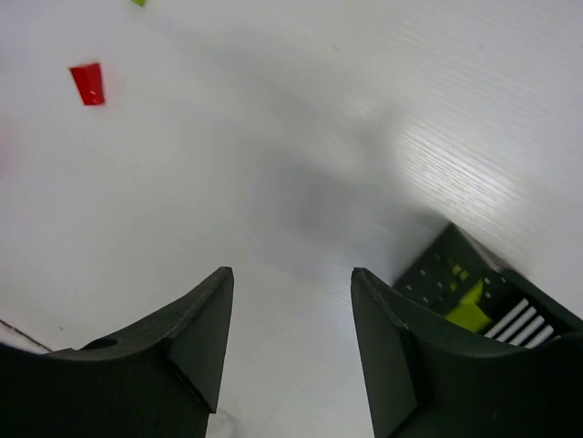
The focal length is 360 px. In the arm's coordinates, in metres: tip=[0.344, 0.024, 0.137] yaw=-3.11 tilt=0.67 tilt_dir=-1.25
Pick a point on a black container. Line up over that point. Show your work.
Black container: at (474, 283)
Going straight down, the gripper lands at: (334, 210)
Offset right in the image ≈ 0.088 m
Offset up in the image ≈ -0.021 m
Image right, in the arm's axes = (cos(yaw), sin(yaw)) = (cos(-3.11), sin(-3.11)) = (-1.000, -0.032)
Image up, in the arm's axes = (-sin(yaw), cos(yaw)) = (0.032, -1.000)
Move = offset right * image right + offset up * image up = 0.088 * (-1.000, -0.032) + (-0.021) * (0.032, -1.000) = (-0.089, 0.018) m
New position = tip + move = (0.344, 0.024) + (-0.089, 0.018) = (0.255, 0.042) m
Distance to move = sqrt((-0.089)^2 + 0.018^2) = 0.091 m
Lined up before moving (within 0.02 m)? 0.091 >= 0.02, so no
